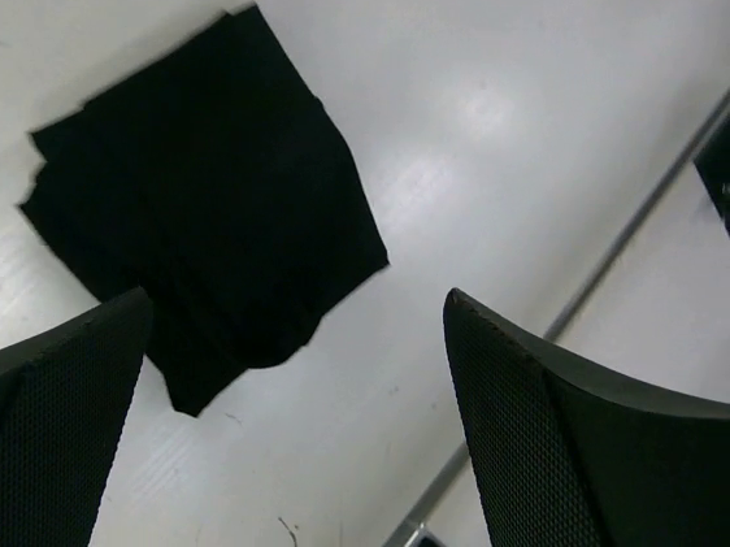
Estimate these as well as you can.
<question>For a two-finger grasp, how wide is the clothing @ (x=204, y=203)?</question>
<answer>0.175 metres</answer>
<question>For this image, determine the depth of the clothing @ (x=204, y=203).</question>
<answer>0.295 metres</answer>
